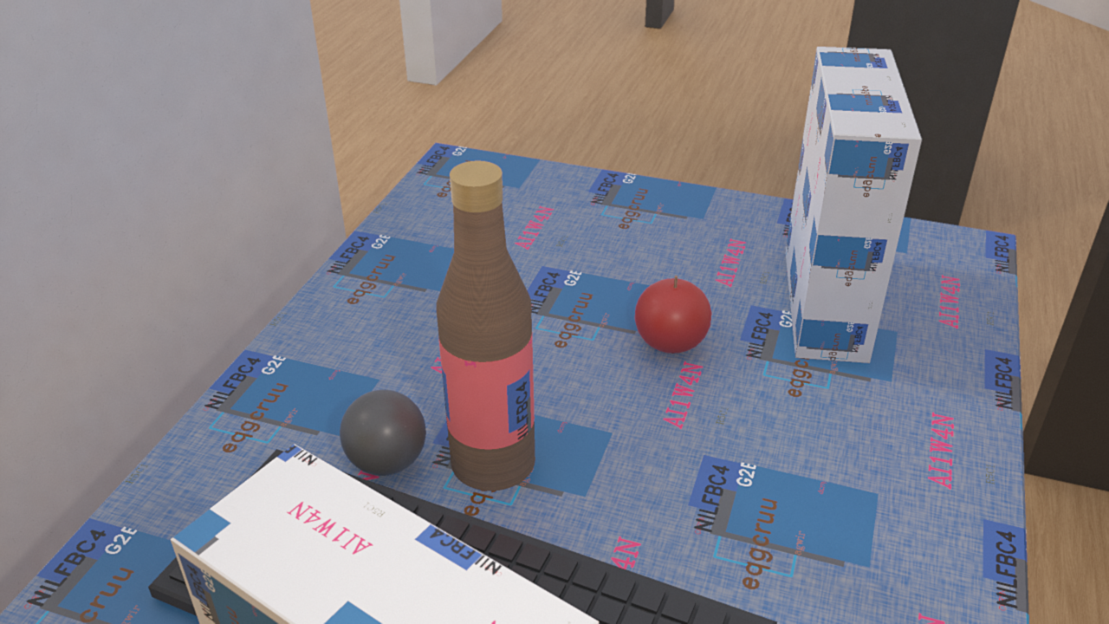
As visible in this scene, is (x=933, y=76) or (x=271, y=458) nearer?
(x=271, y=458)

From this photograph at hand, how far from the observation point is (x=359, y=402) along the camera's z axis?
2.271 feet

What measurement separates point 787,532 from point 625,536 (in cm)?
10.7

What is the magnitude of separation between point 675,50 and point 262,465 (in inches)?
124.68

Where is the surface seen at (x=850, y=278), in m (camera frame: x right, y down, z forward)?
(0.221, -0.025, 0.763)

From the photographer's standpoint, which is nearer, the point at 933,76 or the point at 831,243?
the point at 831,243

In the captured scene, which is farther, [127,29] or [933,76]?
[933,76]

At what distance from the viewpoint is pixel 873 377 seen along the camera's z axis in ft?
2.609

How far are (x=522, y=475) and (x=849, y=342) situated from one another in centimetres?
28.4

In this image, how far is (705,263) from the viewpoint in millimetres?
923

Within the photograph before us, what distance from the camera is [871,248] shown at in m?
0.746

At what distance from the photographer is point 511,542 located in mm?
645

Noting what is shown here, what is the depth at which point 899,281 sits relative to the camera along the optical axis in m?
0.898

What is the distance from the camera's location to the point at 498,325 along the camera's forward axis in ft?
2.035

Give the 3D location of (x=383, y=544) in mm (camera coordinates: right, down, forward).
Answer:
(-67, 91, 400)

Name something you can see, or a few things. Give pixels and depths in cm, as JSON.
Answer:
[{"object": "ball", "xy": [382, 432], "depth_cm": 67.8}, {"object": "bottle", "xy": [485, 340], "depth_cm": 62.3}]

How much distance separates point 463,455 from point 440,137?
8.260ft

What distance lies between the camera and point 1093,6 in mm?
3773
